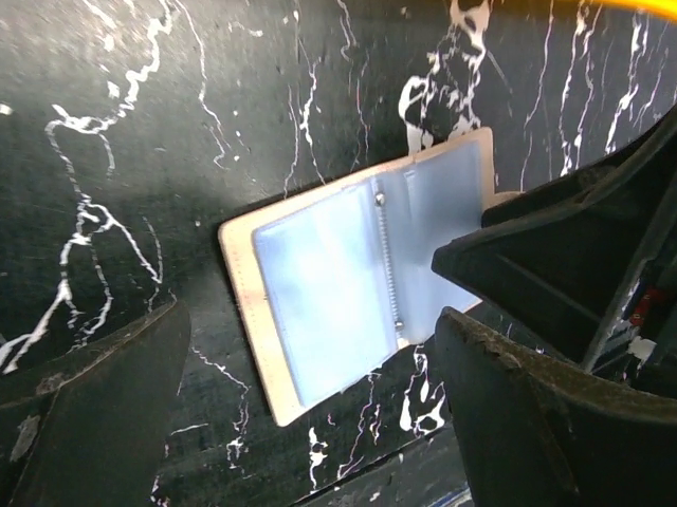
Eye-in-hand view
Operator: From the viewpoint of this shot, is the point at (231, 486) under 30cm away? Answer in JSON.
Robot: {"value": true}
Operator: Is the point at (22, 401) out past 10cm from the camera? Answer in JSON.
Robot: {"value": false}
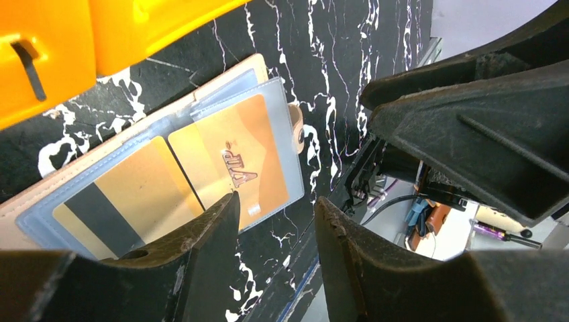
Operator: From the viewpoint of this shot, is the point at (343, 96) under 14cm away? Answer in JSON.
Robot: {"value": false}
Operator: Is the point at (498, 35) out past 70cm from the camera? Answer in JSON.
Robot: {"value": false}
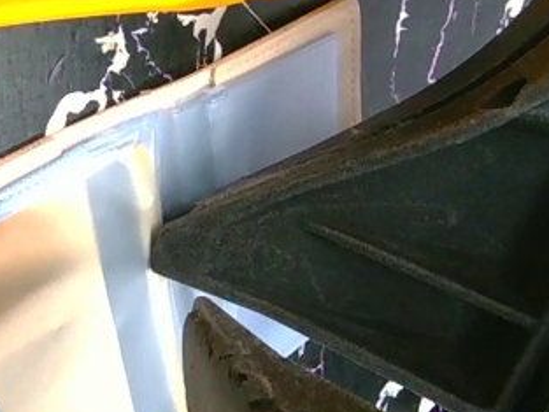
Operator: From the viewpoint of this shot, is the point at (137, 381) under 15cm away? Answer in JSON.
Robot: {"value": false}
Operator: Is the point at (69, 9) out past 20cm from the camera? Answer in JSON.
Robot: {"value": false}
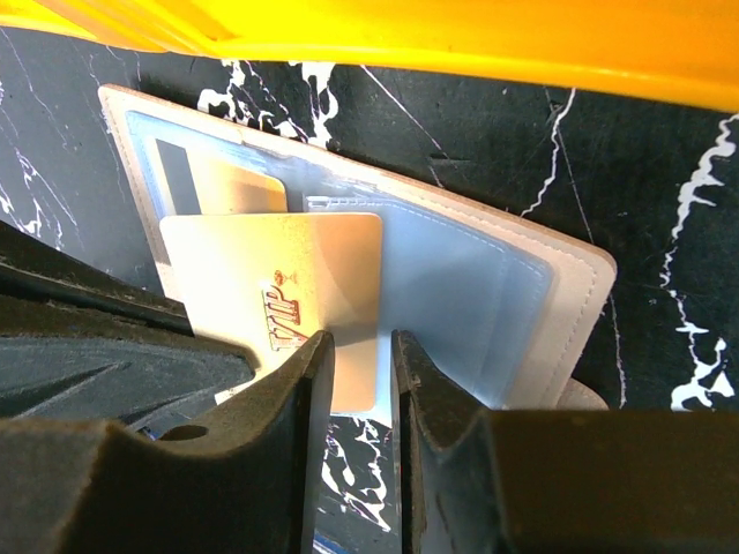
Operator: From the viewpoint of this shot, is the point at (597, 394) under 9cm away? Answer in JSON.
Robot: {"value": false}
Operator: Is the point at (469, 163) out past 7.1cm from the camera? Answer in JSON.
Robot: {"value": true}
